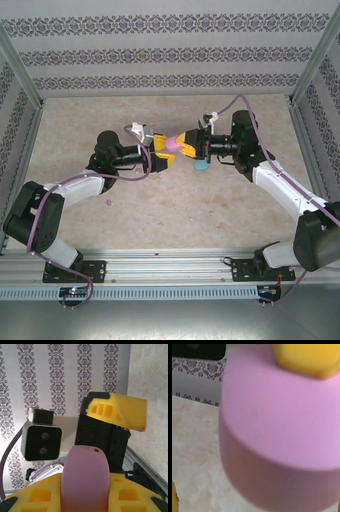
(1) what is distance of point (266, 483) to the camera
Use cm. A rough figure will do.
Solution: 6 centimeters.
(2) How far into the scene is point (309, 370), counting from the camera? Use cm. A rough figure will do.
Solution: 7 centimeters.
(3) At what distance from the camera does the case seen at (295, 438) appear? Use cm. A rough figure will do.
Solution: 6 centimeters.
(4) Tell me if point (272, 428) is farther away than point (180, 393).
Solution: No.
